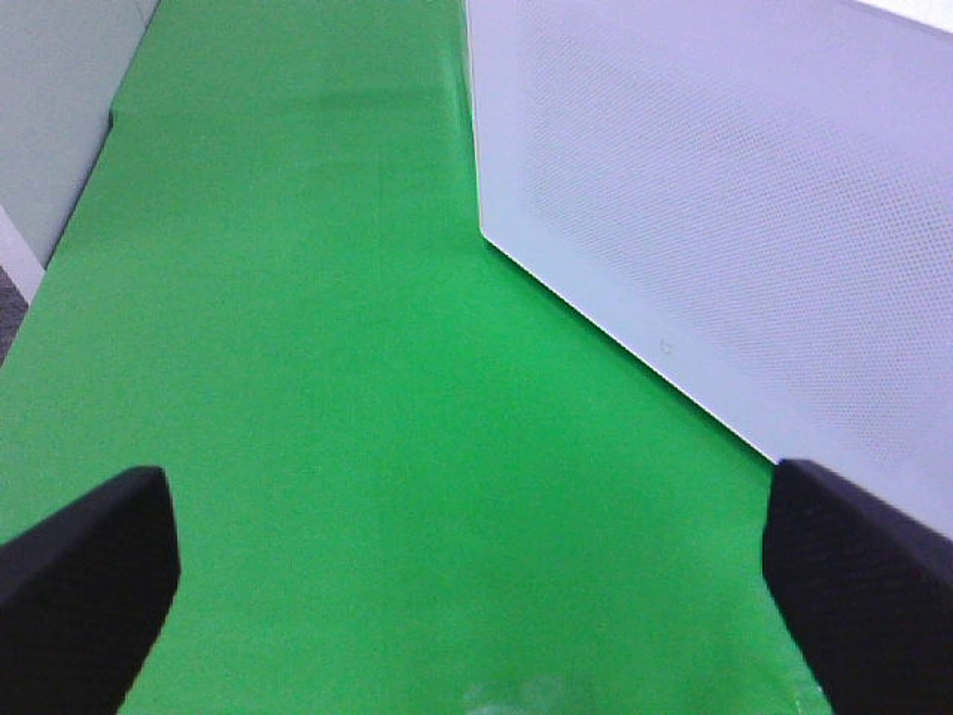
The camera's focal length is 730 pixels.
### What's the hand-relative offset to the white box-shaped microwave oven?
(a) left 0.117 m, up 0.018 m and forward 0.240 m
(b) right 0.117 m, up 0.018 m and forward 0.240 m
(b)

